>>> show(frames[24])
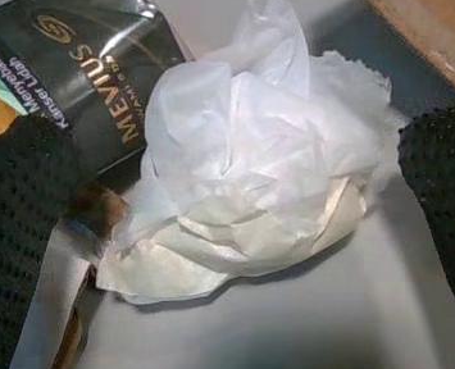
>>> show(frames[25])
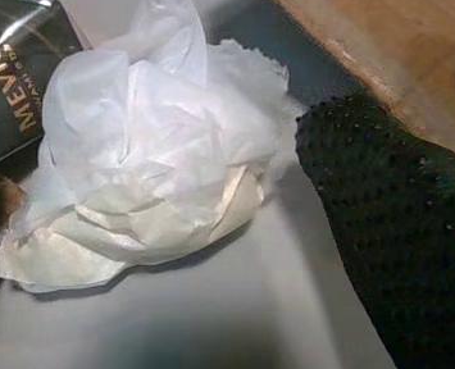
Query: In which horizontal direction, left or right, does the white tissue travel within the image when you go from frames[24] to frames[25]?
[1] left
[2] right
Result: 1
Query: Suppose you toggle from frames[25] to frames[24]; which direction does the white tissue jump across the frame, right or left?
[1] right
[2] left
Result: 1
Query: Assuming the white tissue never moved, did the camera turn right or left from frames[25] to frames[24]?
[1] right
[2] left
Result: 2
